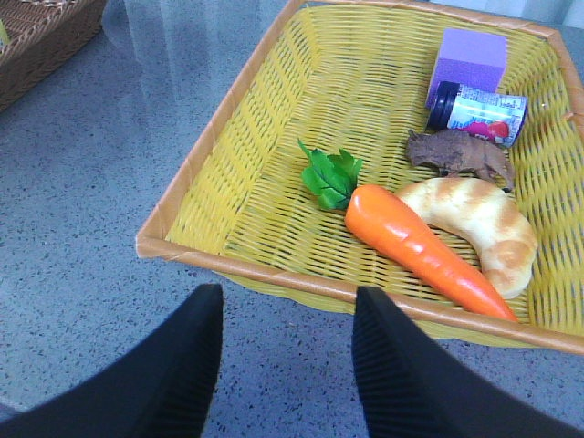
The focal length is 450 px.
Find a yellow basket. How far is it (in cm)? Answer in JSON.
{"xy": [247, 265], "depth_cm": 23.8}
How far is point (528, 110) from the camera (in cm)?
43.6
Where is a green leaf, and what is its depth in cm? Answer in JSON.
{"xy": [328, 178], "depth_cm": 34.5}
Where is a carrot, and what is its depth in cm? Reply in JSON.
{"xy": [420, 251], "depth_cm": 30.3}
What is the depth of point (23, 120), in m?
0.425
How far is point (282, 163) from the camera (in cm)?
39.2
